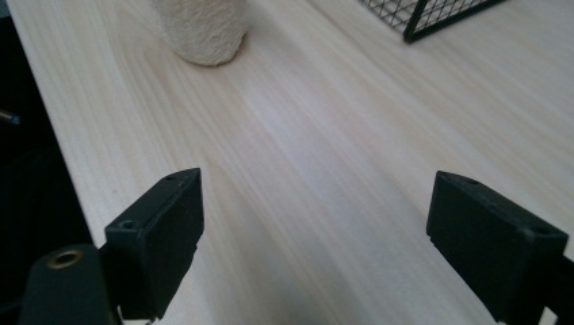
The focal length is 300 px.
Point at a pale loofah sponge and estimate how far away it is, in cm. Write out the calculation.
Pixel: (202, 23)
Opposite edges: (161, 32), (244, 32)
Size in the image = 244 − 161 = 83 px
True size ≈ 5.2 cm
Distance = focal length × true size / size in the image = 300 × 5.2 / 83 = 18.8 cm
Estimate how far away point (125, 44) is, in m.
0.211
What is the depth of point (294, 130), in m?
0.182
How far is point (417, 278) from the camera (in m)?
0.145
